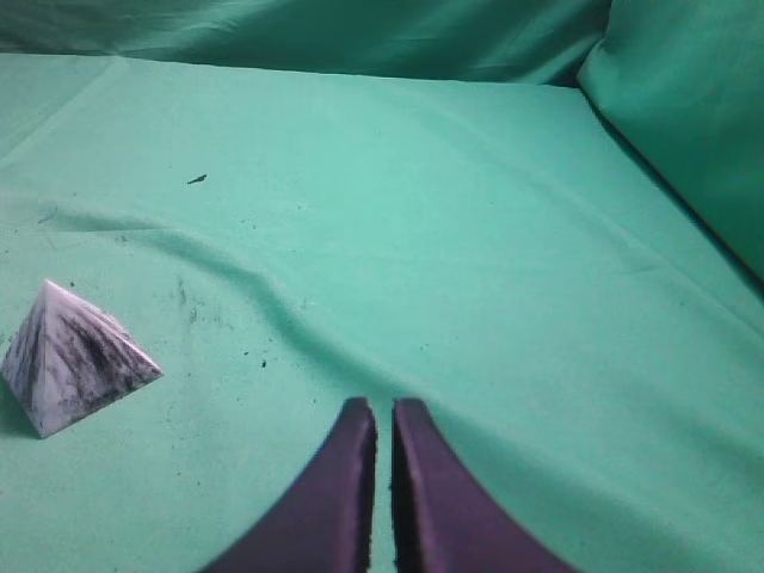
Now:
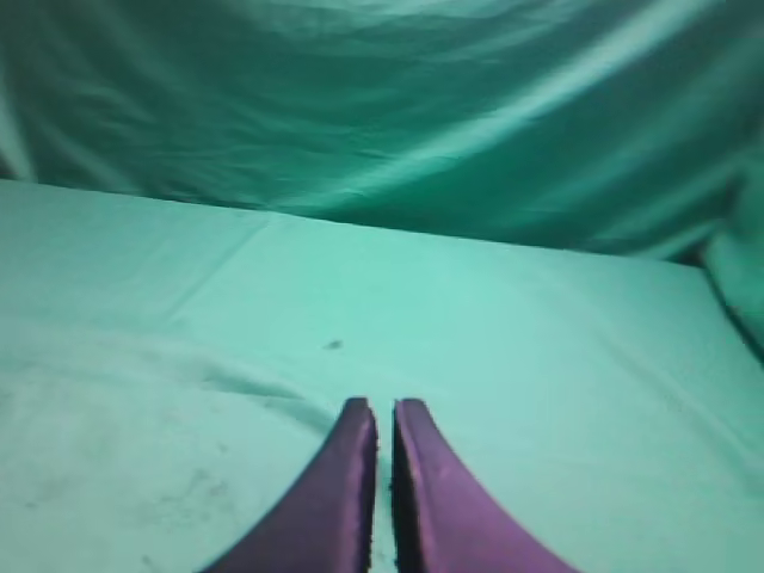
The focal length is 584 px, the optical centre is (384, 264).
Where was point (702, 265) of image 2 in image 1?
[579, 86]
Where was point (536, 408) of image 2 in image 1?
[420, 216]
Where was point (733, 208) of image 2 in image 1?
[606, 19]
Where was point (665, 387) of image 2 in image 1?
[545, 186]
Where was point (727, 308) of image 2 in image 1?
[601, 118]
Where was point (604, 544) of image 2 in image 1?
[490, 319]
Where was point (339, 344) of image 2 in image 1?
[205, 178]
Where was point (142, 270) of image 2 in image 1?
out of view
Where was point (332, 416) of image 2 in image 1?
[200, 242]
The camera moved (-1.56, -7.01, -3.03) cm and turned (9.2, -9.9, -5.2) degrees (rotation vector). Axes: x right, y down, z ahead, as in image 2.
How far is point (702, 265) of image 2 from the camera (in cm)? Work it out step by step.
Same point in image 1: (579, 86)
Lens distortion: small
With the camera's turn undone = (579, 86) rotated by (-9.2, 9.9, 5.2) degrees = (702, 198)
Shift in y = 198 − 265 = -67 px
Pixels from centre = 198 − 264 = -66 px
Depth = (focal length × move down − pixels from centre × move ahead) / shift = (584 × (-7.01) − (-66) × (-3.03)) / (-67) = (-4093.84 − 199.98) / (-67) = -4293.82 / (-67) = 64.1 cm
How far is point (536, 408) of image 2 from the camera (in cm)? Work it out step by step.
Same point in image 1: (420, 216)
Lens distortion: small
With the camera's turn undone = (420, 216) rotated by (-9.2, 9.9, 5.2) degrees = (524, 318)
Shift in y = 318 − 408 = -90 px
Pixels from centre = 318 − 264 = 54 px
Depth = (focal length × move down − pixels from centre × move ahead) / shift = (584 × (-7.01) − 54 × (-3.03)) / (-90) = (-4093.84 − (-163.62)) / (-90) = -3930.22 / (-90) = 43.7 cm
